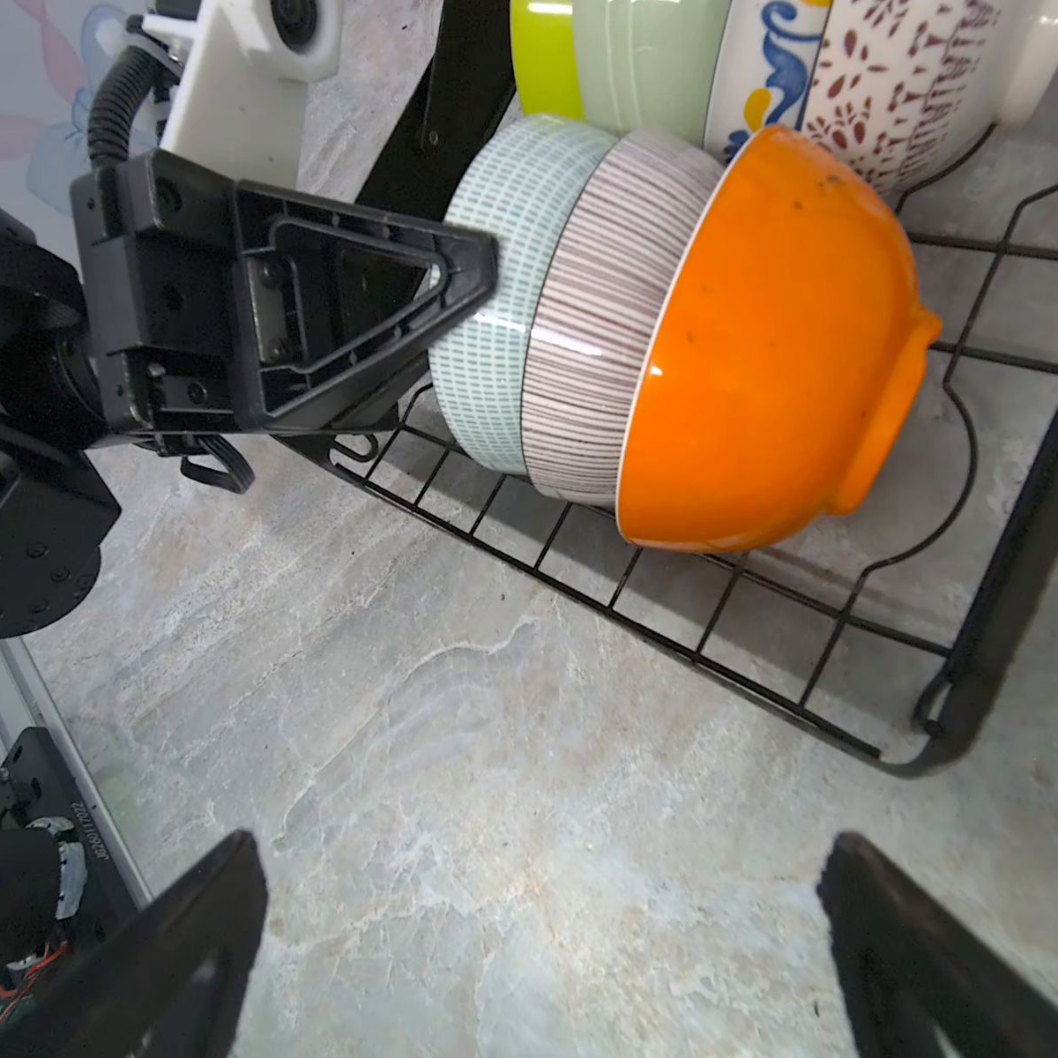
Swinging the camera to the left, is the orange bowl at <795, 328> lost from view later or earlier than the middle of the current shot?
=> Earlier
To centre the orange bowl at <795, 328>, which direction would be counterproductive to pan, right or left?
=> Left
